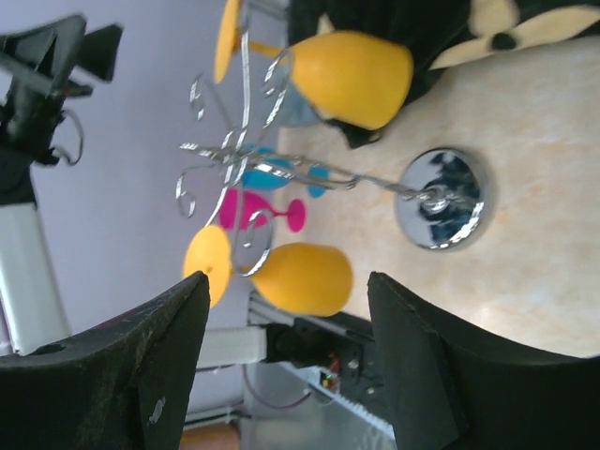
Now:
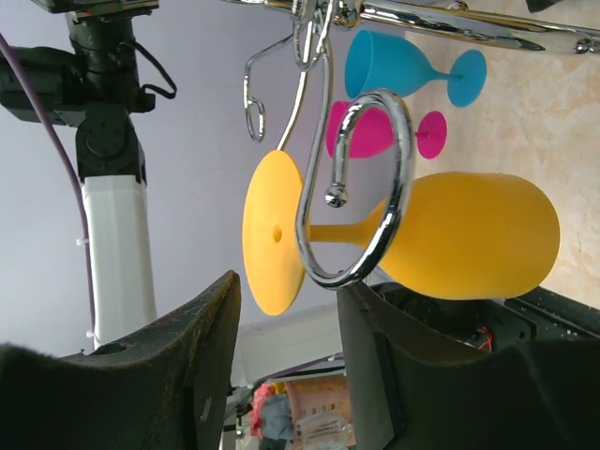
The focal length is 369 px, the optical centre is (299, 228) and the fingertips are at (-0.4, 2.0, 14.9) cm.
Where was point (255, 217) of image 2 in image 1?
[196, 256]
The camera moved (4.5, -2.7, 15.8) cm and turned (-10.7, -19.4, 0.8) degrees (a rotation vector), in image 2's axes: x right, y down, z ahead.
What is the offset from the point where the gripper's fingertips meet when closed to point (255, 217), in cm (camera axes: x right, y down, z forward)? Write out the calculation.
In image 1: (196, 256)
Lens distortion: small
With the camera's turn undone = (196, 256) rotated by (10.7, 19.4, -0.8) degrees = (324, 187)
Disparity in x = 324 - 255 = 69 px
Pixels from centre = 324 - 299 = 25 px
Depth = (focal length * move right - pixels from centre * move ahead) / disparity = (369 * 4.5 - 25 * 15.8) / 69 = (1660.5 - 395) / 69 = 1265.5 / 69 = 18.3 cm
Right of the camera = (x - centre x) * depth / focal length = (255 - 299) * 18.3 / 369 = -2.2 cm
Down from the camera = (y - centre y) * depth / focal length = (217 - 228) * 18.3 / 369 = -0.5 cm
From the fingertips = (right, down, depth) - fingertips = (-2.2, -0.5, 18.3) - (-0.4, 2.0, 14.9) = (-1.8, -2.5, 3.4) cm
Would the fingertips close on that exact spot? no
